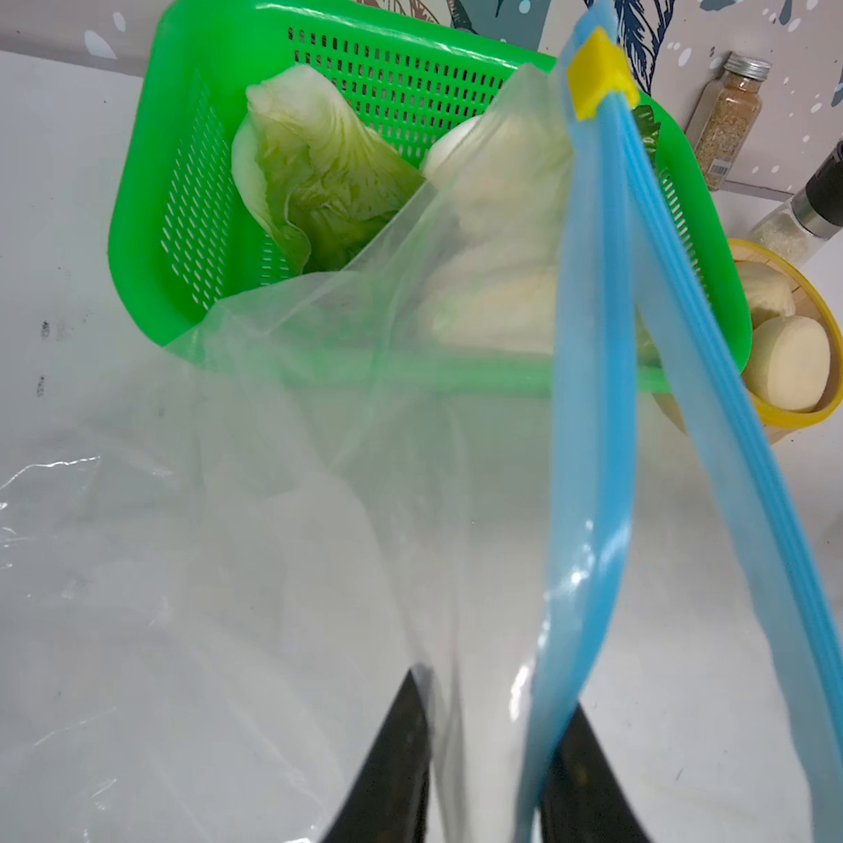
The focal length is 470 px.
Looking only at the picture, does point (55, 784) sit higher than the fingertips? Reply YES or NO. NO
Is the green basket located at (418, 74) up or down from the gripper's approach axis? up
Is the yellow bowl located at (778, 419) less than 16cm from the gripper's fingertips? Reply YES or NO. NO
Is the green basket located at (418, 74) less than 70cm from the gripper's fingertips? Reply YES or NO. YES
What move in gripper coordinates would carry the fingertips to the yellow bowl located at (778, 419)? 22.4cm to the right, 7.6cm down, 25.0cm forward
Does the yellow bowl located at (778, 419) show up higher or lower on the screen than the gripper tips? higher
